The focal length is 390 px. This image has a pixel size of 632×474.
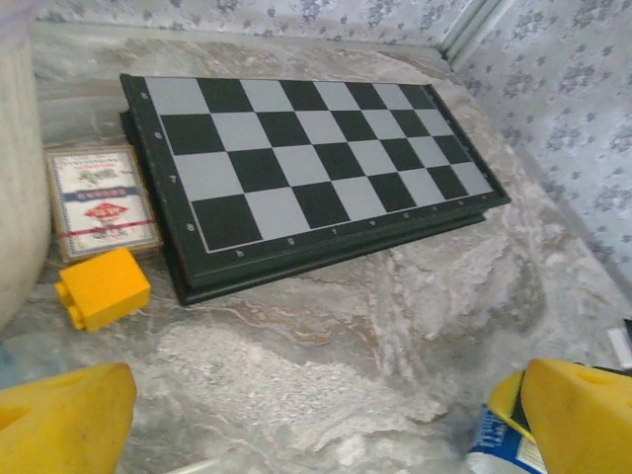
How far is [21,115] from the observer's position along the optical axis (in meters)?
0.152

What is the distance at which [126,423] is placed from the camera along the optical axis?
0.299 feet

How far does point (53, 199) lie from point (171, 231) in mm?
81

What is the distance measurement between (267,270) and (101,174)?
135mm

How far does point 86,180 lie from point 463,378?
0.335 metres

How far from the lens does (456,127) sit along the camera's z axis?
45.7 centimetres

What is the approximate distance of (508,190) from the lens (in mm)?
513

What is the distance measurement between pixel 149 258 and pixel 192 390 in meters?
0.096

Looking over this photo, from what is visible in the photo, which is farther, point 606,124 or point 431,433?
point 606,124

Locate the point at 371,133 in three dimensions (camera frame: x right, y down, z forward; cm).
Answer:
(5.1, -10.3, 38.4)

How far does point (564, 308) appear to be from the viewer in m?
0.437

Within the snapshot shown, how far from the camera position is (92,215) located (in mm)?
254

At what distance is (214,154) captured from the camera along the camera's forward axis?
0.958 ft

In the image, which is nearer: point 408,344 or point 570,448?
point 570,448

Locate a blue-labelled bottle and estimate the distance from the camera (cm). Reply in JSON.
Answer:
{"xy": [497, 446], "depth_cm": 26.9}

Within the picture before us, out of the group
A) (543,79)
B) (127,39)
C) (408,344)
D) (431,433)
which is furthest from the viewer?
(543,79)

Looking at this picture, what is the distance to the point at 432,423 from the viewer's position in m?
0.300

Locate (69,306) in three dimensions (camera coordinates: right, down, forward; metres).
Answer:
(-0.146, 0.040, 0.222)
